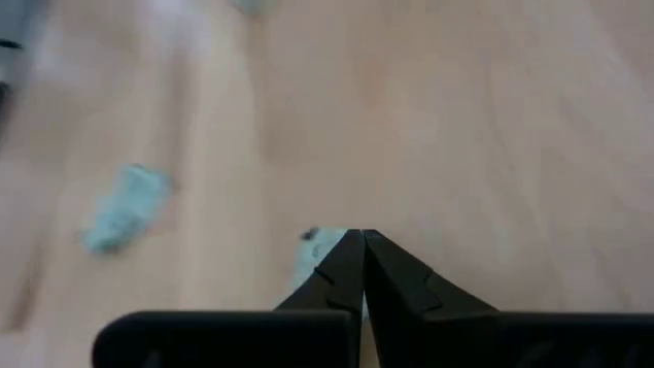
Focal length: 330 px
[request] is the spot at 447,209 behind the spot at 99,254 depth-wise
Answer yes or no.
[reply] no
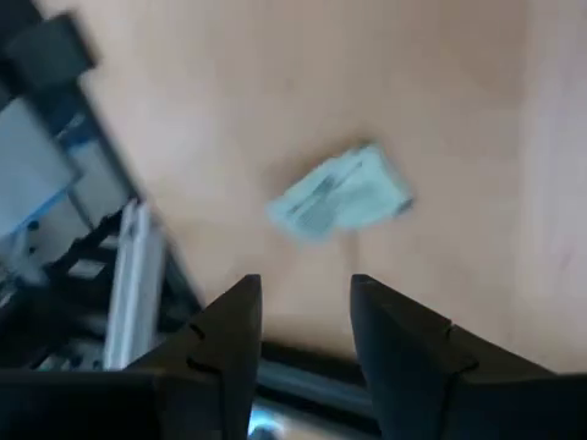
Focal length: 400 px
[request] is the spot at 280,80 behind the spot at 476,126 depth-wise
Answer yes or no.
[reply] yes
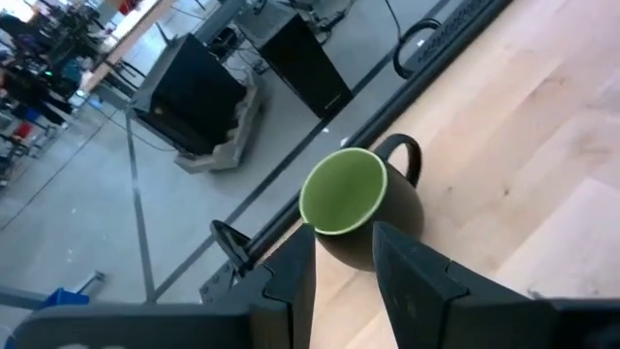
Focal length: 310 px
[request] is the spot at 39,285 behind the spot at 489,196 depth-wise
Answer yes or no.
[reply] yes
